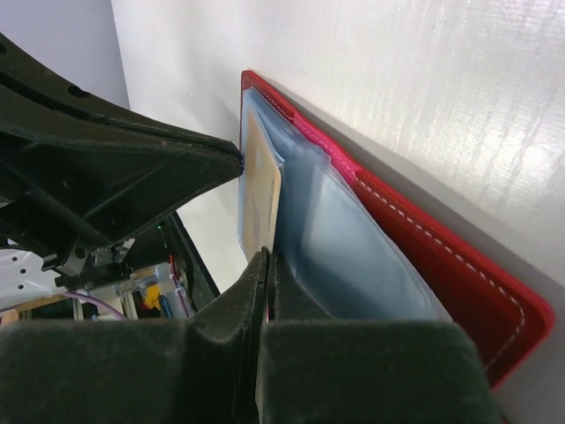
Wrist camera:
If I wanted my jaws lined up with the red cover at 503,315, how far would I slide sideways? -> 2.2 in right
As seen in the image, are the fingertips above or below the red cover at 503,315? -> above
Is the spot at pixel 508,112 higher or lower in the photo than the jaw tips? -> higher
